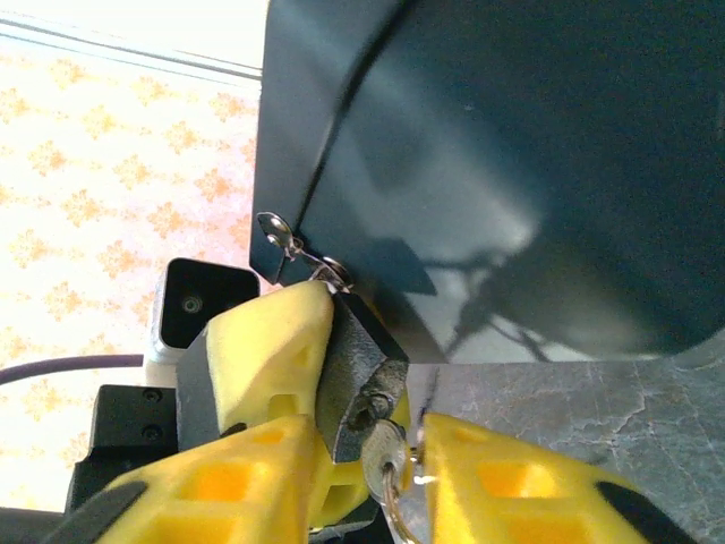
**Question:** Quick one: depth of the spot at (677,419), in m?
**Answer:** Depth: 0.135 m.

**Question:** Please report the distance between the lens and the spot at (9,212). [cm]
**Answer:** 64.4 cm from the camera.

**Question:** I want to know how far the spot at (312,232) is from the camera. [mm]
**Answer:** Roughly 121 mm.

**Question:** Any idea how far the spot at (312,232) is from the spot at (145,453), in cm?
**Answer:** Somewhere around 8.9 cm.

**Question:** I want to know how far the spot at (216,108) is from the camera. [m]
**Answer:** Maybe 0.746 m.

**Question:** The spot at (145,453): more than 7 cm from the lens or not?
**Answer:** Yes.

